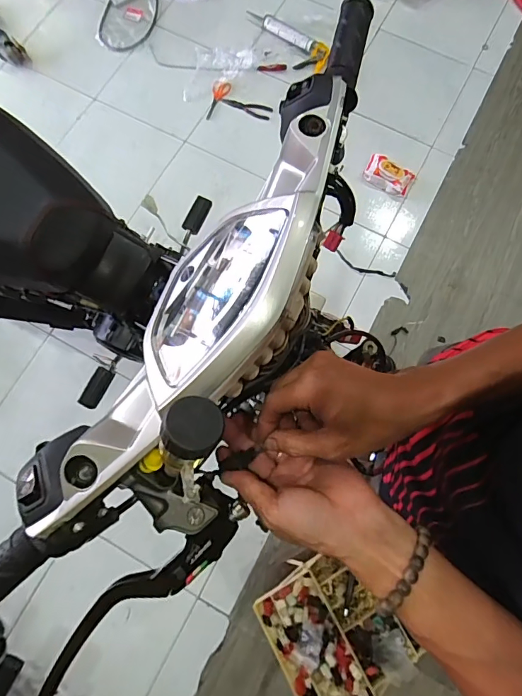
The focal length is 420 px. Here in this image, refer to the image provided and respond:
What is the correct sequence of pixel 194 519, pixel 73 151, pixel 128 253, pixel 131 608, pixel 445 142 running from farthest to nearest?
pixel 73 151 → pixel 445 142 → pixel 131 608 → pixel 128 253 → pixel 194 519

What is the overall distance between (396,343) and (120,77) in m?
1.519

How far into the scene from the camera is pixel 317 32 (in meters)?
1.551

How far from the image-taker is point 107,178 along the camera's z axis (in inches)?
63.37

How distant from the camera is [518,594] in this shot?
11.93 inches

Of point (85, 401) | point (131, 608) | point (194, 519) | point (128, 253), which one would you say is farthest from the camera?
point (131, 608)

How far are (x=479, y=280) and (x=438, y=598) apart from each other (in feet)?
4.286

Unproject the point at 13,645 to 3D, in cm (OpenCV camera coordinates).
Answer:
(-66.5, 80.1, 135.9)

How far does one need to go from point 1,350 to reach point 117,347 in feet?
2.147

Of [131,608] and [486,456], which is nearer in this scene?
[486,456]

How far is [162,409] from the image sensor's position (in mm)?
314

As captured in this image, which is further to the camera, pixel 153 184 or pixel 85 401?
pixel 153 184

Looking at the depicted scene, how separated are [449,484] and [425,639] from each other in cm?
12.7

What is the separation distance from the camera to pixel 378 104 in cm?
148.7

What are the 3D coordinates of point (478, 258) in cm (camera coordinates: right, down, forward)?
(76.6, -31.7, 138.3)

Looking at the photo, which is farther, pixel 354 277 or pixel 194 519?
pixel 354 277

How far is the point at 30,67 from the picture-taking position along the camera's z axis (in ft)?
5.601

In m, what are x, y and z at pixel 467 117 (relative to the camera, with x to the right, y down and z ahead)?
(0.791, -0.880, 1.451)

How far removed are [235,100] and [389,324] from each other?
3.435 feet

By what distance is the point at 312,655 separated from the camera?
3.410 feet

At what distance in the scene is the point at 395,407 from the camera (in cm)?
30.1

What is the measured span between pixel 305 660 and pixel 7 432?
108.2 centimetres

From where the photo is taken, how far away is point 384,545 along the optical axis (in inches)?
12.38
